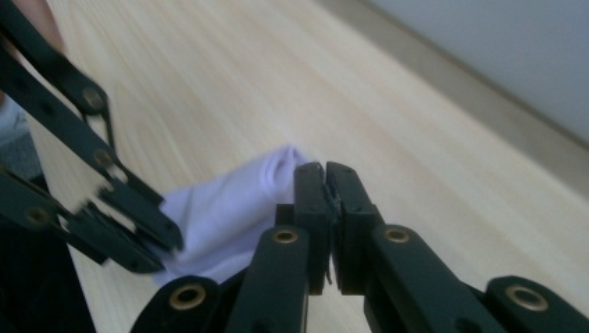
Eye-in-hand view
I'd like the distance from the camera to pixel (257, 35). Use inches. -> About 9.8 in
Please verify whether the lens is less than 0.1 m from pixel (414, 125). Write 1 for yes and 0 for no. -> 0
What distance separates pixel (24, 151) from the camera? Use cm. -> About 95.5 cm
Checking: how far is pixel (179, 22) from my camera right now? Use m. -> About 0.266 m
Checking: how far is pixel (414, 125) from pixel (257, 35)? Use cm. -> About 14.7 cm
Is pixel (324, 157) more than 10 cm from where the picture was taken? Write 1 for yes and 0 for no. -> 1
